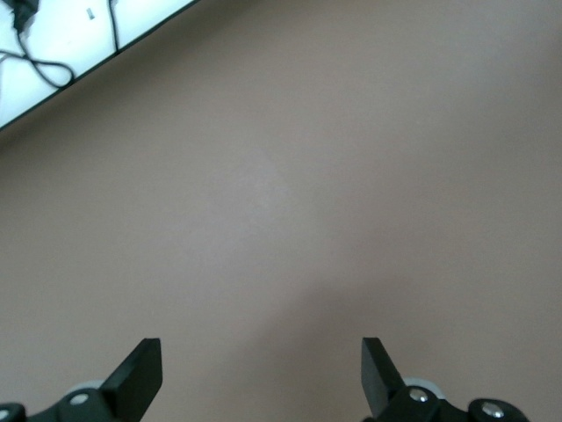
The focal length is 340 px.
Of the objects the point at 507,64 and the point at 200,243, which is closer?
the point at 200,243

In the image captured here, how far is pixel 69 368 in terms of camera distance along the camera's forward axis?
18.44 inches

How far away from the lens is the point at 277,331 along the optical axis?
0.480 m

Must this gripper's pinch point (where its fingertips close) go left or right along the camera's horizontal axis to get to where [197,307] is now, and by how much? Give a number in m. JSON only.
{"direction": "left", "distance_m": 0.113}

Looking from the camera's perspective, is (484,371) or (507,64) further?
(507,64)

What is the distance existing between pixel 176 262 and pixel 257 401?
22.4 centimetres

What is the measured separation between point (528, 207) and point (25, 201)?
74.5 cm

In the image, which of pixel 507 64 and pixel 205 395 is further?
pixel 507 64

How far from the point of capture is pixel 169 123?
1.679ft

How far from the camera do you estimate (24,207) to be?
49.2 cm

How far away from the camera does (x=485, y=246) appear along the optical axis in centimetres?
49.8

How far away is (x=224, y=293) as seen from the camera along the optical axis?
48.5 cm

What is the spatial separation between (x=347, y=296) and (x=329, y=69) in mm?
346

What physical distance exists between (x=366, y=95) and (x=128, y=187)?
385 millimetres

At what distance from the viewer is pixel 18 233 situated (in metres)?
0.488

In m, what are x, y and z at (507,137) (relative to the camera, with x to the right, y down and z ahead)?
(0.345, -0.119, 0.519)

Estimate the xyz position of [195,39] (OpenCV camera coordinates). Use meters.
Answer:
(-0.138, -0.274, 0.528)

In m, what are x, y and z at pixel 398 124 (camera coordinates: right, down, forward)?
(0.175, -0.138, 0.519)

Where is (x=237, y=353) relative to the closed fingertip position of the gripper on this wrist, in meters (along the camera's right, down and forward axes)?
(-0.054, 0.132, 0.311)

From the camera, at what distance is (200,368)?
1.549 ft

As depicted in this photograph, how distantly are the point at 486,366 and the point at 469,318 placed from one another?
0.226 feet

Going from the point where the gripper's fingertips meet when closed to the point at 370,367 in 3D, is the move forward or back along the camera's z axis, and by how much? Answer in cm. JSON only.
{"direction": "back", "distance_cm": 3.0}

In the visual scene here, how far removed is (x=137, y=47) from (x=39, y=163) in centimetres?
22.8

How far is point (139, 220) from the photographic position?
19.45 inches

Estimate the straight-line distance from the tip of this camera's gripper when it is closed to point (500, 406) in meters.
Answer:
0.100
